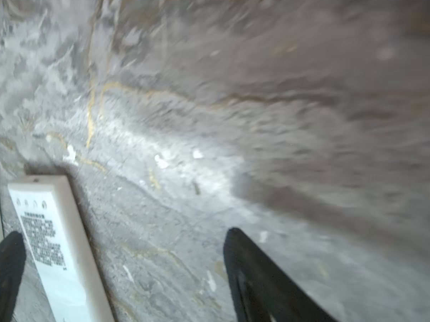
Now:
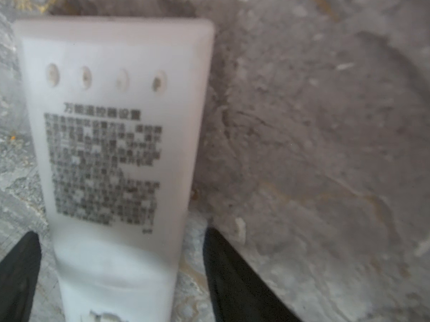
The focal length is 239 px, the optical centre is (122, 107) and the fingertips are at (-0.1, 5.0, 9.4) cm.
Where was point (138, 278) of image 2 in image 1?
[73, 297]
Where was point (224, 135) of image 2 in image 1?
[96, 219]
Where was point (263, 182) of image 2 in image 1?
[122, 243]
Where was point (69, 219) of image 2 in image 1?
[39, 262]
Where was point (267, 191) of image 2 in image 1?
[126, 248]
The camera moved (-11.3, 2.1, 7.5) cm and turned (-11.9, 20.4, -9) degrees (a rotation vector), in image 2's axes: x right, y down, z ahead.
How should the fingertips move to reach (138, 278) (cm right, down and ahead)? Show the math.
Same point in image 1: (73, 297)
Lens distortion: small
Without the rotation = (73, 297) rotated by (11.9, -20.4, 9) degrees = (-41, 233)
Shift in x = -41 − 138 = -179 px
Pixels from centre = -41 − 122 = -163 px
Depth = (focal length × move right − pixels from centre × move ahead) ÷ shift = (239 × (-11.3) − (-163) × 7.5) ÷ (-179) = (-2700.7 − (-1222.5)) ÷ (-179) = -1478.2 ÷ (-179) = 8.3 cm
Right of the camera ≈ 0.6 cm
Down from the camera ≈ 5.6 cm
From the fingertips = (right, down, depth) − fingertips = (0.6, 5.6, 8.3) − (-0.1, 5.0, 9.4) = (0.7, 0.6, -1.1) cm
Is that point where the fingertips would close? yes
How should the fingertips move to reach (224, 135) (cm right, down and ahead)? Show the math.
Same point in image 1: (96, 219)
Lens distortion: small
Without the rotation = (96, 219) rotated by (11.9, -20.4, 9) degrees = (-7, 160)
Shift in x = -7 − 224 = -231 px
Pixels from centre = -7 − 122 = -129 px
Depth = (focal length × move right − pixels from centre × move ahead) ÷ shift = (239 × (-11.3) − (-129) × 7.5) ÷ (-231) = (-2700.7 − (-967.5)) ÷ (-231) = -1733.2 ÷ (-231) = 7.5 cm
Right of the camera = (x − centre x) × depth ÷ focal length = (224 − 122) × 7.5 ÷ 239 = 3.2 cm
Down from the camera = (y − centre y) × depth ÷ focal length = (135 − 107) × 7.5 ÷ 239 = 0.9 cm
From the fingertips = (right, down, depth) − fingertips = (3.2, 0.9, 7.5) − (-0.1, 5.0, 9.4) = (3.3, -4.1, -1.9) cm
Is that point where the fingertips would close? no
